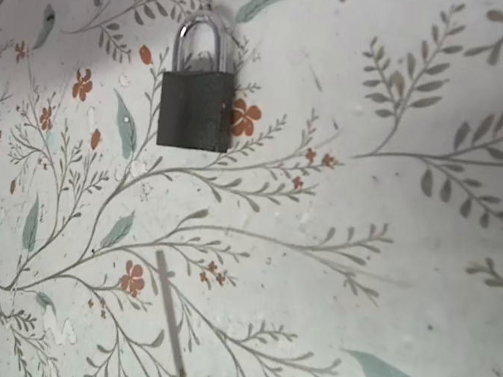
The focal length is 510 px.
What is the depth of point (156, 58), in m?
0.22
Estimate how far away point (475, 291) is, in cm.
13.5
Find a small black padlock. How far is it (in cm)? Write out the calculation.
Location: (195, 118)
Opposite edges: (192, 148), (205, 16)
Apparent size = √((205 − 192)² + (148 − 16)²) = 133 px
Real size ≈ 5.1 cm
Distance = focal length × real size / apparent size = 510 × 5.1 / 133 = 19.6 cm
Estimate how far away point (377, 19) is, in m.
0.16
